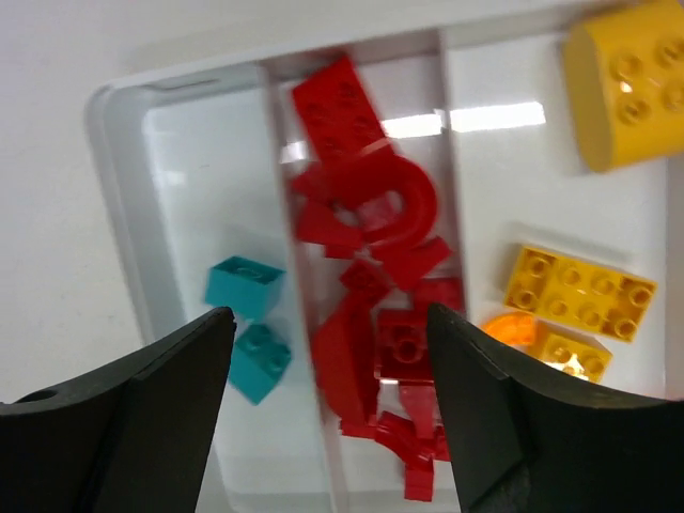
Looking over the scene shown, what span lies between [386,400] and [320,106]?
0.160 m

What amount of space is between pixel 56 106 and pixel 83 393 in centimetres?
23.1

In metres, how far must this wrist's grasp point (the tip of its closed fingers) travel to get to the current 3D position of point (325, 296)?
0.085

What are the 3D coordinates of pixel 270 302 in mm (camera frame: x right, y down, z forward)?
(-37, 22, 215)

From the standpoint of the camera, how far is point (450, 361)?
0.117 m

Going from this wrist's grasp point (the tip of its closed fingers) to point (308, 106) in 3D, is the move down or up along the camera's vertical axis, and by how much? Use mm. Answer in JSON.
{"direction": "up", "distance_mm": 84}

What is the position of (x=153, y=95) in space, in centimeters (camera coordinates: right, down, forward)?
(-9.8, -8.4, 21.5)

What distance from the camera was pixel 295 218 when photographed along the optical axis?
22.1cm

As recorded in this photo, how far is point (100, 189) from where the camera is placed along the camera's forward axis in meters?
0.247

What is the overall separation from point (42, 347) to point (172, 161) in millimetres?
163

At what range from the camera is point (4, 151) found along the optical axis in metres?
0.250

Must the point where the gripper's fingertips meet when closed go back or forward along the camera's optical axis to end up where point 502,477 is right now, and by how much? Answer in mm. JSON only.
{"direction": "back", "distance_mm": 70}

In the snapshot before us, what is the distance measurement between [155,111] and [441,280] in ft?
0.585

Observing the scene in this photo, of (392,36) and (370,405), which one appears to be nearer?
(392,36)

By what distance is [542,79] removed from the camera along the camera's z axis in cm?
19.7

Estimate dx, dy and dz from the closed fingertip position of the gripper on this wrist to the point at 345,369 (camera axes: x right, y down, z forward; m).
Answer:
(0.006, 0.033, 0.053)

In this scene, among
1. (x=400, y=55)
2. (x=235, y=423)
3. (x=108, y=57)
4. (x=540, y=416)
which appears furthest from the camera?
(x=235, y=423)

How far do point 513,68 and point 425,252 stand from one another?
9.6cm

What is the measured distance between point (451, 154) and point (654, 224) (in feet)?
0.342

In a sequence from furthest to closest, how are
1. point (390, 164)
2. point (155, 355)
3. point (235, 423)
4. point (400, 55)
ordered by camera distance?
point (235, 423) > point (400, 55) > point (390, 164) > point (155, 355)

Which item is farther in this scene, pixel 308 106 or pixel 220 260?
pixel 220 260

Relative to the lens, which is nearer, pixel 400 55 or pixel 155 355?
pixel 155 355

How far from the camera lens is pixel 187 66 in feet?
0.608

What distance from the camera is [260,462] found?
26.8 centimetres

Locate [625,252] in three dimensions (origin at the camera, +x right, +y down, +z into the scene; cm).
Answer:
(14.0, -0.3, 20.8)

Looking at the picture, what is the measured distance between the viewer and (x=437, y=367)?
5.24 inches

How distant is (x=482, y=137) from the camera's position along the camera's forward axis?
20.7 cm
